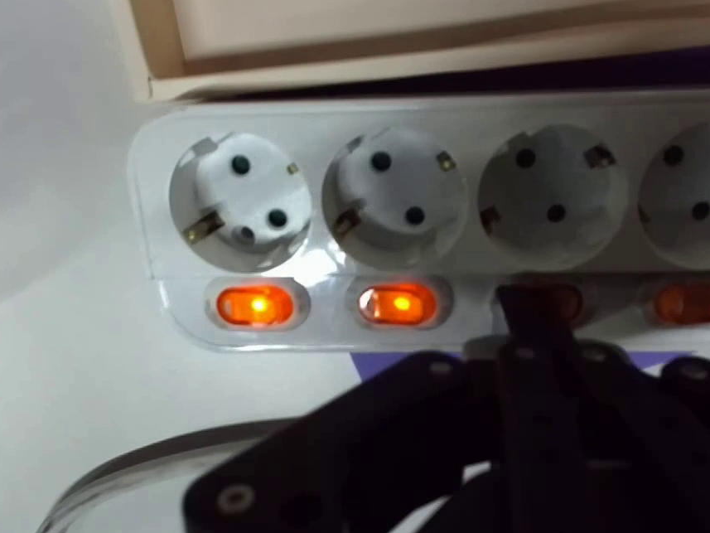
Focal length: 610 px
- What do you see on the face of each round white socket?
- Dark round holes and metal clips
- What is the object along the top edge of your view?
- It is a shallow, light-coloured wooden box or tray.
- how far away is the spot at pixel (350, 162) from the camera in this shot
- about 17.4 centimetres
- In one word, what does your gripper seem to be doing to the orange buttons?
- Switching
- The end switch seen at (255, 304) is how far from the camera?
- about 18.0 centimetres
